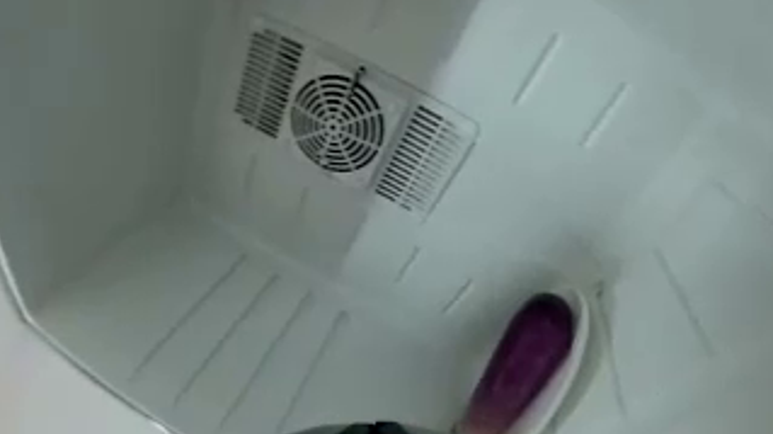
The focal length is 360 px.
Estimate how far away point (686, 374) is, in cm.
16.5
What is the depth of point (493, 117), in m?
0.259
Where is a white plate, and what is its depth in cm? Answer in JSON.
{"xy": [585, 318], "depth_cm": 25.3}
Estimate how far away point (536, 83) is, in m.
0.235
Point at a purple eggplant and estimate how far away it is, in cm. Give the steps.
Location: (524, 362)
Edge pixels: (493, 356), (547, 384)
Size in the image = sqrt((547 - 493)^2 + (384 - 356)^2) = 61 px
True size ≈ 4.6 cm
Depth = focal length * true size / size in the image = 360 * 4.6 / 61 = 27.1 cm
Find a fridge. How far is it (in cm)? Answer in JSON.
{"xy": [136, 124], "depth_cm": 25.3}
